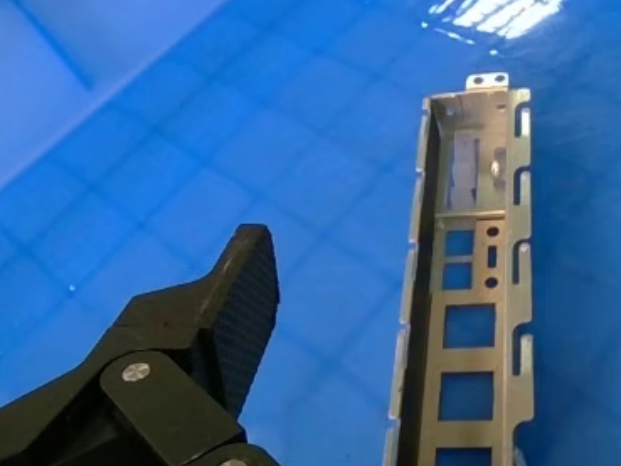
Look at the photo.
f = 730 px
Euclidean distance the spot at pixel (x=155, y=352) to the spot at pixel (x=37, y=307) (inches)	6.9
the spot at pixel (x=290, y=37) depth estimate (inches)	12.5
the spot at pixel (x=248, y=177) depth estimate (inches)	11.0
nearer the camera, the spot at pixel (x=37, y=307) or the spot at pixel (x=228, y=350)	spot at pixel (x=228, y=350)
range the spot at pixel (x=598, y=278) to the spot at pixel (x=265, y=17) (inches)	7.7
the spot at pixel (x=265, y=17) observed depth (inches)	13.0
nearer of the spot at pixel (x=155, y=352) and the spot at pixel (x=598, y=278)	spot at pixel (x=155, y=352)
